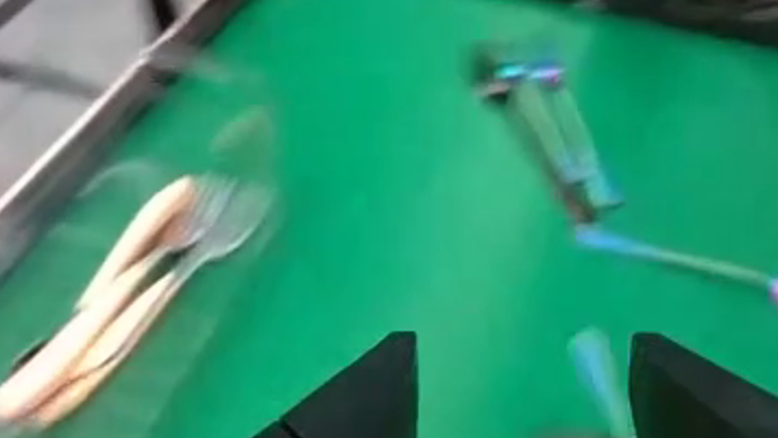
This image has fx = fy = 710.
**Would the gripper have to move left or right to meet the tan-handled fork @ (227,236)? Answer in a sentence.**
I'm going with left.

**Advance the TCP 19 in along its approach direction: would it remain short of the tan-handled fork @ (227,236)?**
No

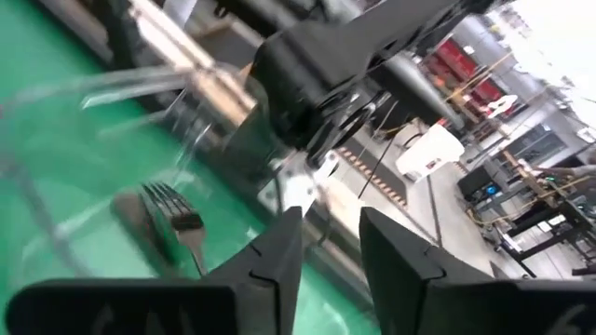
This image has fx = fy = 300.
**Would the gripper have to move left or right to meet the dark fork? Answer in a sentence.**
I'm going with left.

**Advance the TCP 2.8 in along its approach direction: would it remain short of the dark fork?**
Yes

